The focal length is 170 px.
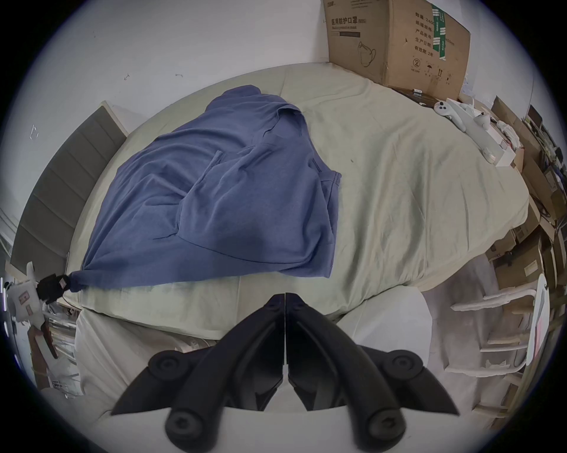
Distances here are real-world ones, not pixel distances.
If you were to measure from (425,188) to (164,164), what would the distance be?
47.3 cm

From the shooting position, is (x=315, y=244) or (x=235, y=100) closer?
(x=315, y=244)

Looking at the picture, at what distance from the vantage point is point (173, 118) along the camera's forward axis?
19.93 inches

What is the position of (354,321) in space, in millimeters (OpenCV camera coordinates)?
(68, 92, 136)

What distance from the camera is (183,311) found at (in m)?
0.163

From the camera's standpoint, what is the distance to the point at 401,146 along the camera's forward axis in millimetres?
229

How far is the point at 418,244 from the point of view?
0.155 metres

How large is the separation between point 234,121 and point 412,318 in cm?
44.7

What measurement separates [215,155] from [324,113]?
0.801ft

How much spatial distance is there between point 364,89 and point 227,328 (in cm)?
66.3

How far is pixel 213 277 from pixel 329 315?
0.425 feet

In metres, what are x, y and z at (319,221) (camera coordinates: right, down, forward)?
(0.038, -0.005, 0.172)

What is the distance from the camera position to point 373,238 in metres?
0.169

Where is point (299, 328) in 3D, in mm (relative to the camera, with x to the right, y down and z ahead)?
(8, 50, 73)

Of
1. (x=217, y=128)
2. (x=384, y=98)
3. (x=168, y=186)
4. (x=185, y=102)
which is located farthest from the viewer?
(x=185, y=102)

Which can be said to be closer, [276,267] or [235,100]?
[276,267]

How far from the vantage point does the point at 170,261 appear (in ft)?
0.585

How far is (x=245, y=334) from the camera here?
0.064m

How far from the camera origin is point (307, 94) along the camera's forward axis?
1.207 ft

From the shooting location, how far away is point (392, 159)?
216mm

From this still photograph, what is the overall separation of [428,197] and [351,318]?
0.194 metres

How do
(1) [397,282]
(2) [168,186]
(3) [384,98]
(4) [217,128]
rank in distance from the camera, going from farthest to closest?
(3) [384,98] > (4) [217,128] > (2) [168,186] > (1) [397,282]

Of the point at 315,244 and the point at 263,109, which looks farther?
the point at 263,109
